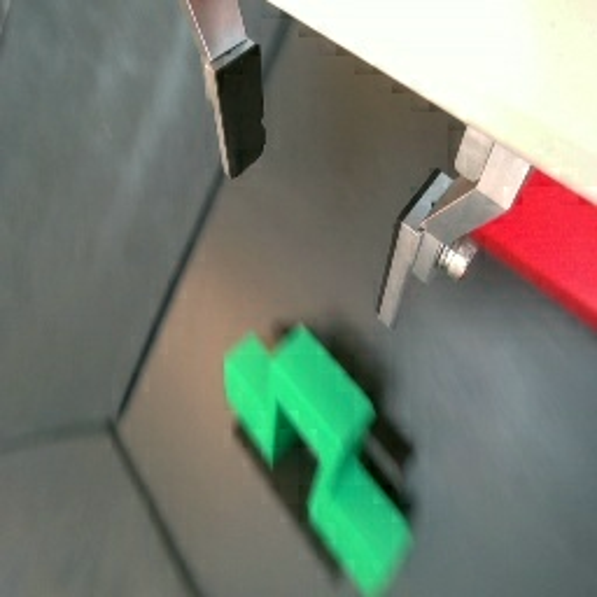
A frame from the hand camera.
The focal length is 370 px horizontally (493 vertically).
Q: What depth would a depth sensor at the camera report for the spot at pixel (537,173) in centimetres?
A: 19.8
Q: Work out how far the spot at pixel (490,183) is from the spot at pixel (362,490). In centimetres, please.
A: 19.7
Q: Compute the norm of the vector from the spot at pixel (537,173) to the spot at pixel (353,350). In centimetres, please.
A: 15.6
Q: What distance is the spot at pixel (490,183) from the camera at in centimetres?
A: 8.8
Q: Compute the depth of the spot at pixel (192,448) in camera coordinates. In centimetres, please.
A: 37.7
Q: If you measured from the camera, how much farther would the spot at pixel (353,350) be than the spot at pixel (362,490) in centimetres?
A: 5.4
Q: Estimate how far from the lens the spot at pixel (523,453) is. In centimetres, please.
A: 23.8
